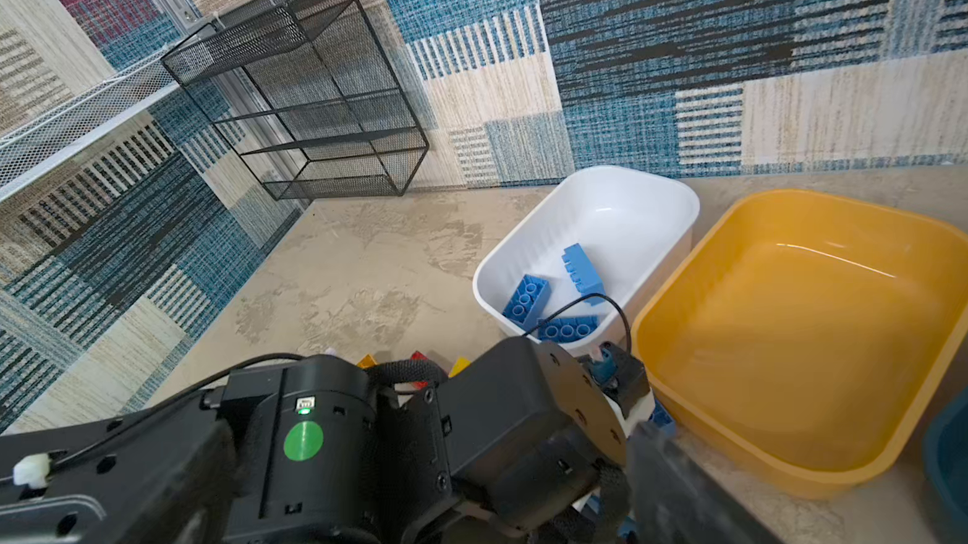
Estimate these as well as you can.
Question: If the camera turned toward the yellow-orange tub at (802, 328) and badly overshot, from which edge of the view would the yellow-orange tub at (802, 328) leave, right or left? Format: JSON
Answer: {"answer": "left"}

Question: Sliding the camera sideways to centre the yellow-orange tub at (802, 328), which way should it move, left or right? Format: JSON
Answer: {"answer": "right"}

